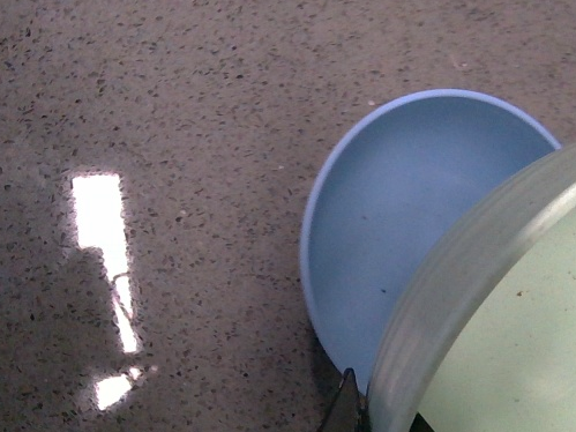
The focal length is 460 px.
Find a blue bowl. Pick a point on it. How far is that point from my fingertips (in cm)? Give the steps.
Where the fingertips would meet: at (350, 381), depth ≈ 10.0 cm
Blue bowl: at (431, 151), depth ≈ 20.4 cm
Forward = object depth − fingertip depth = 20.4 − 10.0 = 10.4 cm
Right of the fingertips ≈ 4.4 cm
Down from the fingertips ≈ -7.9 cm
Total distance = √(forward² + right² + down²) = √(10.4² + 4.4² + (-7.9)²) = 13.8 cm
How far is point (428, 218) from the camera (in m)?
0.223
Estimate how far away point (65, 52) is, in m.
0.198
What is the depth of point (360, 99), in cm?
22.8
